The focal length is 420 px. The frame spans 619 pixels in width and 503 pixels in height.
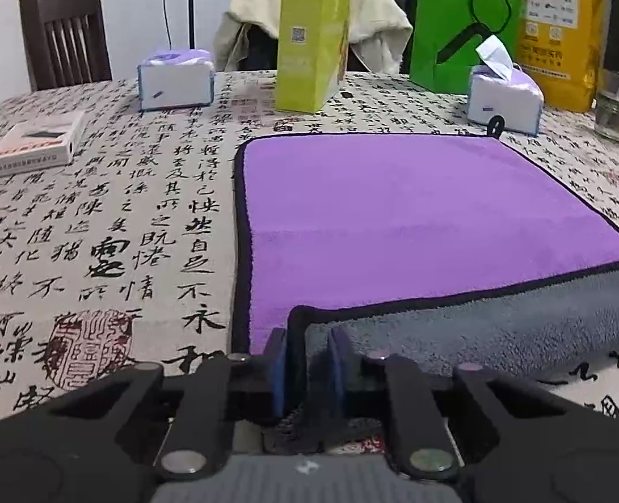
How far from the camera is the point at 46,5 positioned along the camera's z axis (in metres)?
0.716

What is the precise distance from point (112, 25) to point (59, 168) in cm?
120.4

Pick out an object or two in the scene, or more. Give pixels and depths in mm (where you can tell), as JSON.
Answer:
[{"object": "lime box", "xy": [311, 37], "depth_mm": 446}, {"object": "purple towel", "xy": [414, 202], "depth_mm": 300}, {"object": "yellow bag", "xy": [561, 25], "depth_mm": 594}, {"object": "glass", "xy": [618, 105]}, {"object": "calligraphy tablecloth", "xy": [84, 253], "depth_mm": 237}, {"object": "grey strip", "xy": [481, 326], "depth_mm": 172}]

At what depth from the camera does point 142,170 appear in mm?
344

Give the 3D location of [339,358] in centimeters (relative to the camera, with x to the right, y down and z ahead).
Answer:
(0.7, 2.7, 10.5)

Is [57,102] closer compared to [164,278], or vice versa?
[164,278]

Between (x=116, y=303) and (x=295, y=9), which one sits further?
(x=295, y=9)

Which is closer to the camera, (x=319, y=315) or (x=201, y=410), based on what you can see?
(x=201, y=410)

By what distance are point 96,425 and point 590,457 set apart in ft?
0.275

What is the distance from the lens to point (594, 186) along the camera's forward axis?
0.360 m

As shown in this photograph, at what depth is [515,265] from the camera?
236 millimetres

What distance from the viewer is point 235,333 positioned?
0.188 m

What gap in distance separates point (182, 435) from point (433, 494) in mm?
41

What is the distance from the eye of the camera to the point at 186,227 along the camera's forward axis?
267 mm

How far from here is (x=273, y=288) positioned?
0.702 ft

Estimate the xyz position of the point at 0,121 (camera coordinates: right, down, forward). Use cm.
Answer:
(-49.4, -20.3, 52.2)

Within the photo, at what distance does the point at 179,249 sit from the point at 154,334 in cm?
7.2

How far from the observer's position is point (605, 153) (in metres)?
0.458
